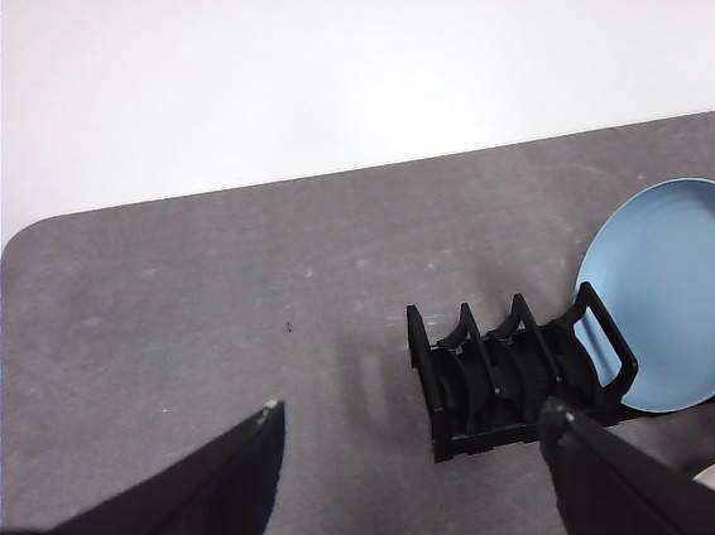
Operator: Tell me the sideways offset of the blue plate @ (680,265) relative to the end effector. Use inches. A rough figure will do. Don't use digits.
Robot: right: nine inches
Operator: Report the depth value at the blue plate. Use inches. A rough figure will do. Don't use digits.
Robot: twenty inches
